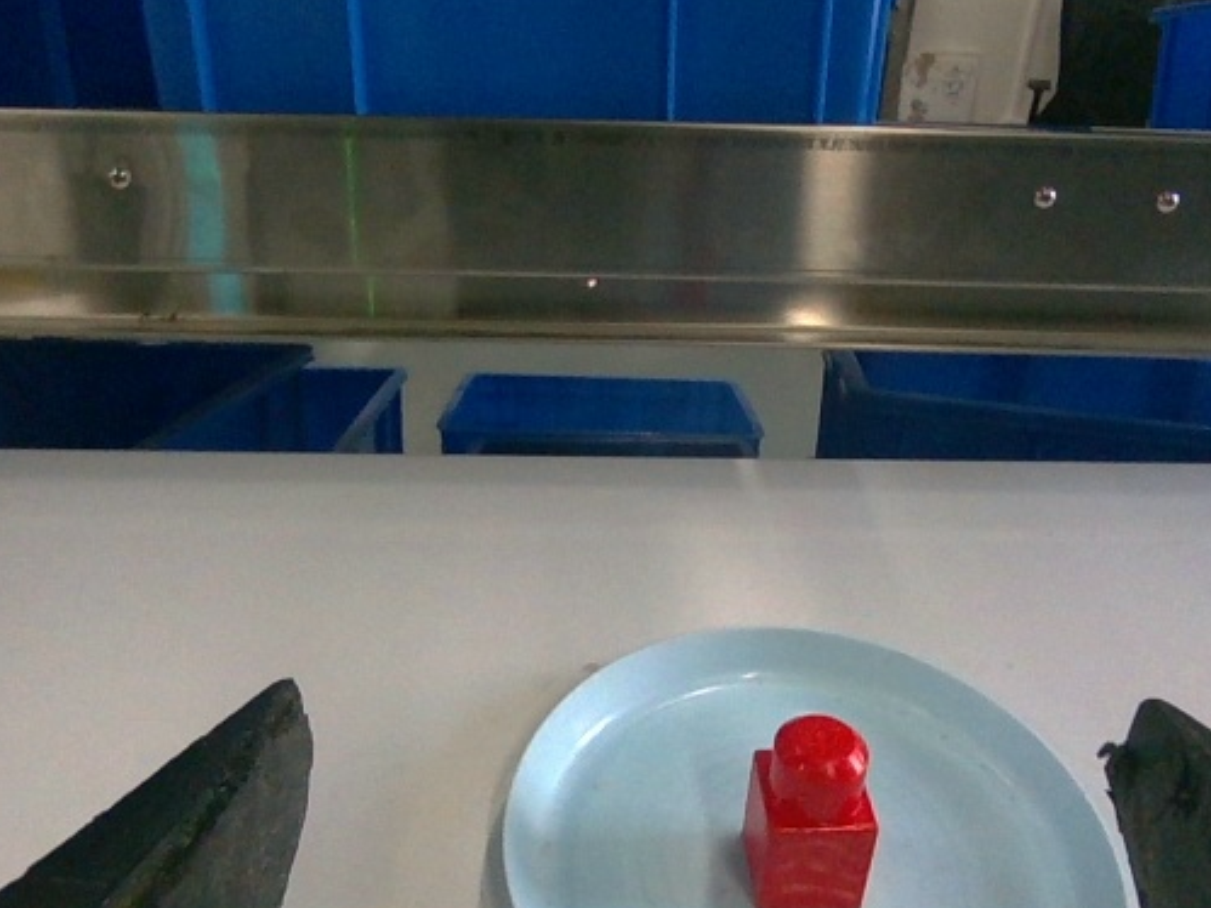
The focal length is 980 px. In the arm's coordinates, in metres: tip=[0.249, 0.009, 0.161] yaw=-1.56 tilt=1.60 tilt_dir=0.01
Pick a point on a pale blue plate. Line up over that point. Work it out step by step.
Pale blue plate: at (634, 867)
Spot straight below the gripper: below the picture
Gap right in the picture ≈ -0.007 m
Gap up in the picture ≈ 0.136 m
Picture right, in the arm's axes = (cos(yaw), sin(yaw)) = (cos(-1.56), sin(-1.56)) = (0.011, -1.000)
Picture up, in the arm's axes = (-sin(yaw), cos(yaw)) = (1.000, 0.011)
Move = gap right * picture right + gap up * picture up = -0.007 * (0.011, -1.000) + 0.136 * (1.000, 0.011) = (0.136, 0.008) m
Target = tip + move = (0.249, 0.009) + (0.136, 0.008) = (0.385, 0.017) m
Length of the move = sqrt(0.136^2 + 0.008^2) = 0.136 m
Lined up already (within 0.02 m)? 0.136 >= 0.02, so no
